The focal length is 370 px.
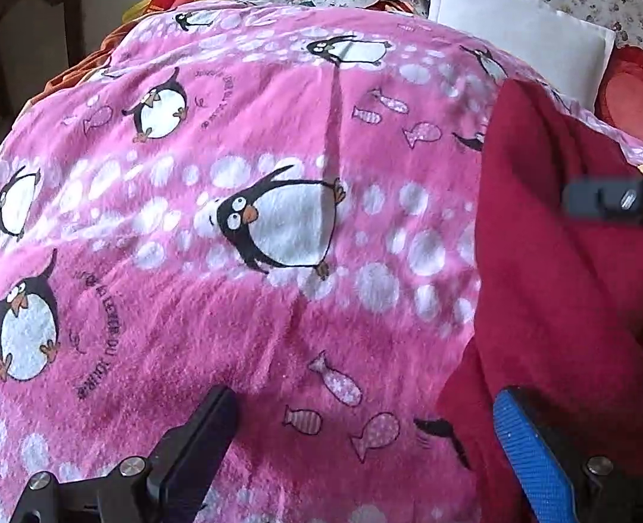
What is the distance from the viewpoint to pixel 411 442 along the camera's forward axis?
0.121 metres

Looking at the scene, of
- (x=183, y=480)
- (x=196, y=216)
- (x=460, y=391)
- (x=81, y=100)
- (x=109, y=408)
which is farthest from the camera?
(x=81, y=100)

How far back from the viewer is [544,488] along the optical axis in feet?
0.210

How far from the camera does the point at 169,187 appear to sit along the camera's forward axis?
0.158 m

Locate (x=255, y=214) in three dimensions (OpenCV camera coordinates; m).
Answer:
(-0.028, -0.020, 0.150)

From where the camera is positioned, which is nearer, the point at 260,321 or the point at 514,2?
the point at 260,321

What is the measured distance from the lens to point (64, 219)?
0.155 metres

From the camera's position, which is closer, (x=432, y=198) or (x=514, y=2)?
(x=432, y=198)

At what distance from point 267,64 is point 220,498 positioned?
0.208 m

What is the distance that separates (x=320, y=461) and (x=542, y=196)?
0.139 metres

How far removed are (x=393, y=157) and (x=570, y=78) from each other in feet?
2.058

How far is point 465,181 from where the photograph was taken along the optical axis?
15.5 cm

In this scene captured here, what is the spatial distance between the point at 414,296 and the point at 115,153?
6.76 inches

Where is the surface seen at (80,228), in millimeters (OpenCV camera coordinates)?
(-117, -18, 148)

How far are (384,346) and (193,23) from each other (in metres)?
0.359

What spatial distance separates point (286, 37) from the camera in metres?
0.214

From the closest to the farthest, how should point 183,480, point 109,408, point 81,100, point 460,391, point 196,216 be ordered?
point 183,480, point 109,408, point 460,391, point 196,216, point 81,100

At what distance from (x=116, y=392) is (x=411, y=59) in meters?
0.233

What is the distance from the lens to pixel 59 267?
0.126 m

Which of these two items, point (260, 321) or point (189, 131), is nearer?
point (260, 321)

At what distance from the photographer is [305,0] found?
658 mm

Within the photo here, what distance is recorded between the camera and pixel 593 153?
0.169m

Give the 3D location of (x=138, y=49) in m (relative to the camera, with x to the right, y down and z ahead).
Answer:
(-0.195, -0.219, 0.299)
